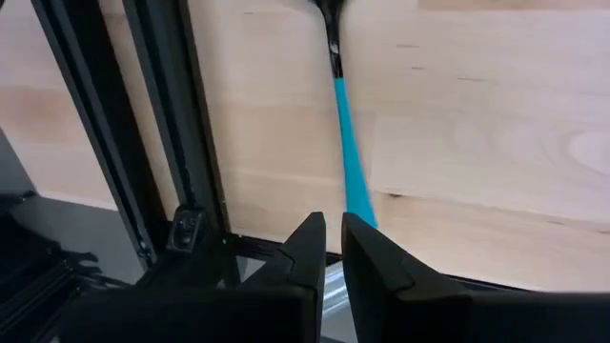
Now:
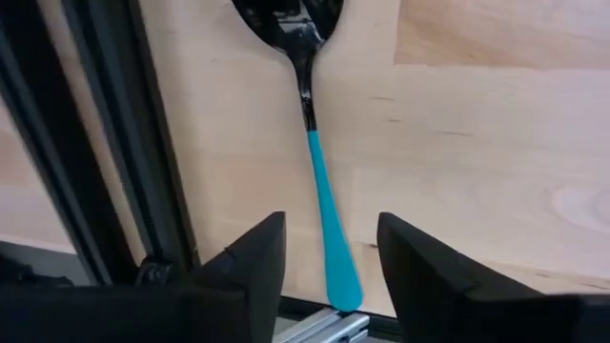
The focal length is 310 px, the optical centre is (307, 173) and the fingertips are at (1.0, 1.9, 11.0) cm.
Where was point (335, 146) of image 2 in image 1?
[359, 94]
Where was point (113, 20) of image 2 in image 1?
out of view
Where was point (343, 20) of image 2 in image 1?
out of view
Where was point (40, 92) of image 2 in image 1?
[88, 48]
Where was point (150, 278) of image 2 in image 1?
[183, 227]
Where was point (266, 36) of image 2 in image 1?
out of view
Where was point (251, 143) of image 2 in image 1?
[280, 95]
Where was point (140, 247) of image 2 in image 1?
[173, 201]
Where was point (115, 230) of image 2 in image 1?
[150, 186]
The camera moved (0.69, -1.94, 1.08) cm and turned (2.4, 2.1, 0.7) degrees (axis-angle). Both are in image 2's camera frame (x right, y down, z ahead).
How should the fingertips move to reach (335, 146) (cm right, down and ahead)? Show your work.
Same point in image 1: (359, 94)
Lens distortion: small
With the camera's turn undone = (359, 94) rotated by (-2.4, -2.1, -0.7) degrees = (346, 108)
Shift in y = 108 - 146 = -38 px
Pixels from centre = 108 - 173 = -65 px
Depth = (focal length · move down - pixels from centre · move ahead) / shift = (310 · (-1.94) - (-65) · 1.08) / (-38) = (-601.4 - (-70.2)) / (-38) = -531.2 / (-38) = 14.0 cm
Right of the camera = (x - centre x) · depth / focal length = (335 - 307) · 14.0 / 310 = 1.3 cm
Down from the camera = (y - centre y) · depth / focal length = (146 - 173) · 14.0 / 310 = -1.2 cm
From the fingertips = (right, down, depth) - fingertips = (1.3, -1.2, 14.0) - (1.0, 1.9, 11.0) = (0.3, -3.1, 3.0) cm
If I closed now, would that point be between the fingertips? no
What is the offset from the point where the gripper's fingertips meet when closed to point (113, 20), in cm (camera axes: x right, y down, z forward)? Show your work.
Same point in image 1: out of view, so can't triangulate
Estimated depth ≈ 12.5 cm
Right of the camera ≈ -7.9 cm
Down from the camera ≈ -6.3 cm
From the fingertips = (right, down, depth) - fingertips = (-7.9, -6.3, 12.5) - (1.0, 1.9, 11.0) = (-8.9, -8.2, 1.5) cm
If I closed now, would that point be between the fingertips? no
